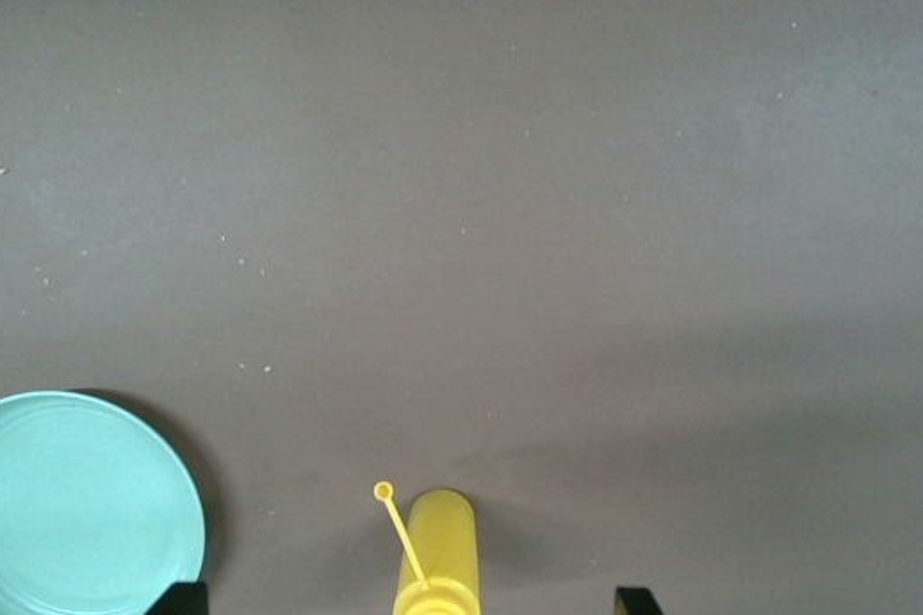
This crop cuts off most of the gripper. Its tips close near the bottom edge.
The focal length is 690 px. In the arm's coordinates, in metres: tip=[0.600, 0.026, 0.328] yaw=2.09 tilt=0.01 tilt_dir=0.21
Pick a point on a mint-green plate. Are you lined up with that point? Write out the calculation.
Mint-green plate: pixel (61, 512)
Going straight down, the gripper lands at: (445, 378)
Offset right in the picture: about -0.282 m
Offset up in the picture: about -0.096 m
Picture right, in the arm's axes = (cos(yaw), sin(yaw)) = (cos(2.09), sin(2.09)) = (-0.496, 0.868)
Picture up, in the arm's axes = (-sin(yaw), cos(yaw)) = (-0.868, -0.496)
Move = offset right * picture right + offset up * picture up = -0.282 * (-0.496, 0.868) + (-0.096) * (-0.868, -0.496) = (0.223, -0.197) m
Goal = tip + move = (0.600, 0.026) + (0.223, -0.197) = (0.823, -0.171) m
Distance to move = sqrt(0.223^2 + (-0.197)^2) = 0.298 m
Lined up (within 0.02 m)? 0.298 >= 0.02, so no
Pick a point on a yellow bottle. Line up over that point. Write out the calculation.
Yellow bottle: pixel (437, 589)
Going straight down, the gripper lands at: (445, 378)
Offset right in the picture: about -0.003 m
Offset up in the picture: about -0.093 m
Picture right, in the arm's axes = (cos(yaw), sin(yaw)) = (cos(2.09), sin(2.09)) = (-0.496, 0.868)
Picture up, in the arm's axes = (-sin(yaw), cos(yaw)) = (-0.868, -0.496)
Move = offset right * picture right + offset up * picture up = -0.003 * (-0.496, 0.868) + (-0.093) * (-0.868, -0.496) = (0.082, 0.044) m
Goal = tip + move = (0.600, 0.026) + (0.082, 0.044) = (0.682, 0.070) m
Distance to move = sqrt(0.082^2 + 0.044^2) = 0.093 m
Lined up before moving (within 0.02 m)? 0.093 >= 0.02, so no
